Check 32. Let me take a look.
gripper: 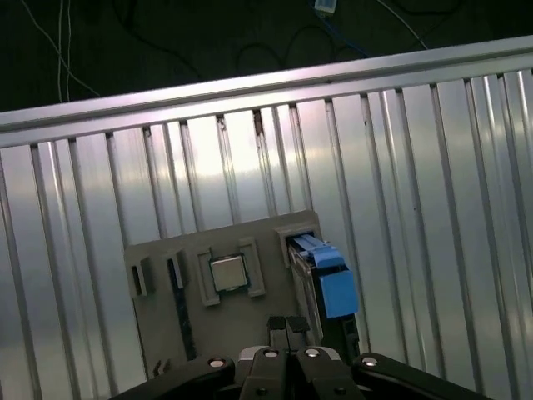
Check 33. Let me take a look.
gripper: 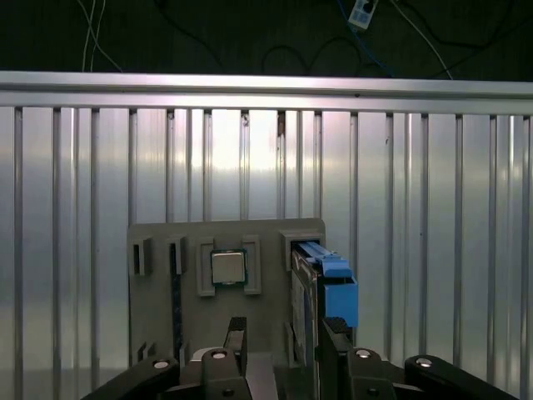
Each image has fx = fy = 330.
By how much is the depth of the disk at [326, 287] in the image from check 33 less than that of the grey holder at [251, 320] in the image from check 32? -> 150 millimeters.
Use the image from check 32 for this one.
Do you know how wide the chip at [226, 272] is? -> 34 millimeters.
